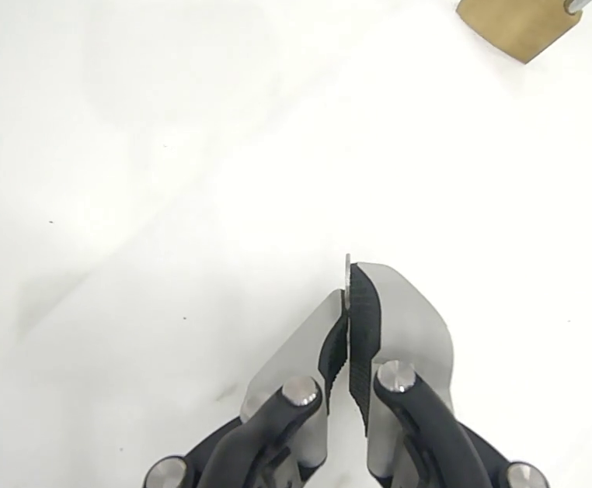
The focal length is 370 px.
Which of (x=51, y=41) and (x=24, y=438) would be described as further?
(x=51, y=41)

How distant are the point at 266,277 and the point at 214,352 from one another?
1.29 inches

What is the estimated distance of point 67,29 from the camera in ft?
0.468

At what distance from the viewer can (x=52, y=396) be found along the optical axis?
12.1 centimetres

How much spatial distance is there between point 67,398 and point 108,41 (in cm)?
12.6

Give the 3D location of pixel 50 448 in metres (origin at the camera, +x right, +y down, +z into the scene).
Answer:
(-0.081, 0.066, 0.118)

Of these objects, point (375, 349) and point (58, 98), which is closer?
point (375, 349)

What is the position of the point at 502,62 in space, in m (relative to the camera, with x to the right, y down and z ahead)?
(0.098, -0.087, 0.175)

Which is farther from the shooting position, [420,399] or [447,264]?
[447,264]

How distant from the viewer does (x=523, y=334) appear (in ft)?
0.511

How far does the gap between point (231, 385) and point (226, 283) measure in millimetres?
36

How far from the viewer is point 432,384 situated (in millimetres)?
81

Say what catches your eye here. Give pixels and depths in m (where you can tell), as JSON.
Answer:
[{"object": "brass padlock", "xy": [524, 11], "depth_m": 0.157}, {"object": "thin key", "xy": [346, 268]}]

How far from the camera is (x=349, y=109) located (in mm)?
156

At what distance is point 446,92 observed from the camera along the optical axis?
6.56 inches

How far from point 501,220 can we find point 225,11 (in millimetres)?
144

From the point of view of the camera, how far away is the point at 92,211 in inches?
5.24

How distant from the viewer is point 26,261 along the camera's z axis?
0.127 meters
